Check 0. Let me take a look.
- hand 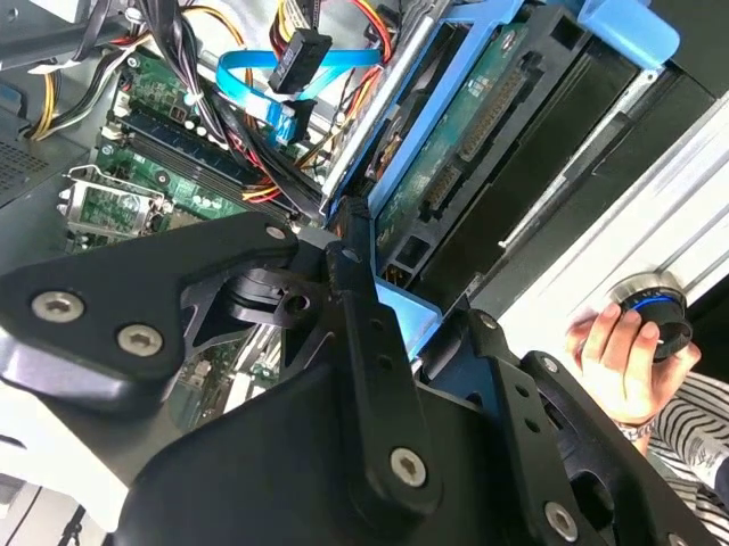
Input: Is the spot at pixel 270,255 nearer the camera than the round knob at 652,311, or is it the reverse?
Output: The spot at pixel 270,255
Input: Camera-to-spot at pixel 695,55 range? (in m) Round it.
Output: 0.16 m
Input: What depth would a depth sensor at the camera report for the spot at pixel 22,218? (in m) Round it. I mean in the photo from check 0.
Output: 0.30 m
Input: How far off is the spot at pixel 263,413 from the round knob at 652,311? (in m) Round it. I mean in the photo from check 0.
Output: 0.42 m
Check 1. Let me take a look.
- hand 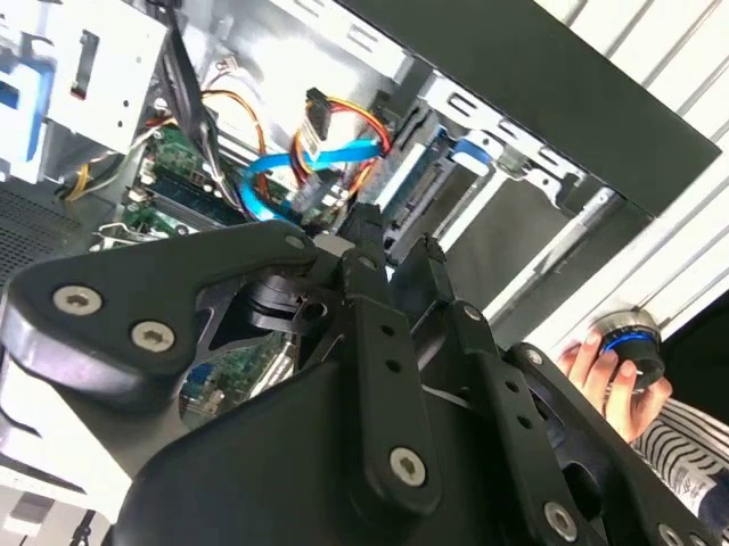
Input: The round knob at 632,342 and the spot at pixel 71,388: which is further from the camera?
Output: The round knob at 632,342
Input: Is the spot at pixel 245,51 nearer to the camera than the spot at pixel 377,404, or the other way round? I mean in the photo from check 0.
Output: The spot at pixel 377,404
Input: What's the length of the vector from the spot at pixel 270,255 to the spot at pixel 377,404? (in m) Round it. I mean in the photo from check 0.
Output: 0.05 m
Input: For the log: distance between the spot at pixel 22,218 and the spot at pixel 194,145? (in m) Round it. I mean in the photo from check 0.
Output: 0.12 m
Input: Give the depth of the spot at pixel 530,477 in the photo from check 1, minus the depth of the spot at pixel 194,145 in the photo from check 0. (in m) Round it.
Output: -0.25 m
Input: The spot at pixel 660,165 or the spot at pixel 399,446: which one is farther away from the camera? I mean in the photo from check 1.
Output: The spot at pixel 660,165
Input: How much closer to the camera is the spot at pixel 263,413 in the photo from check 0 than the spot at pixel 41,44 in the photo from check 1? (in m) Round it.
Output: 0.11 m
